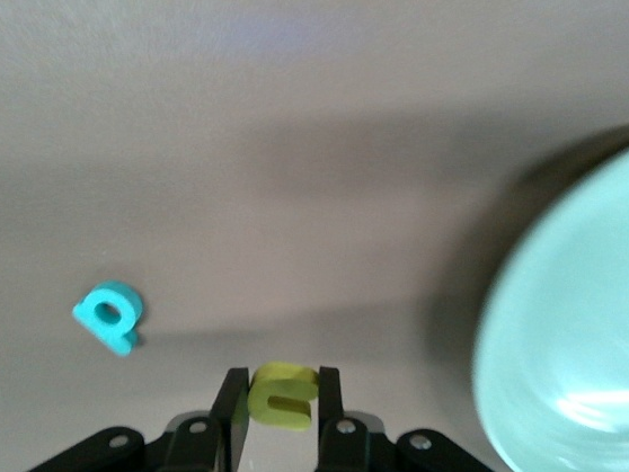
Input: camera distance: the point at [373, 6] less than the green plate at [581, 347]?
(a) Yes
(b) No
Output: (a)
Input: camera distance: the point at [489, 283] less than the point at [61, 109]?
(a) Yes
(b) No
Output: (b)
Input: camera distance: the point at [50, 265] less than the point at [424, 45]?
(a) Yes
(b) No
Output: (b)
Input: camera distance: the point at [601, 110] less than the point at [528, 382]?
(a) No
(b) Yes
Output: (b)
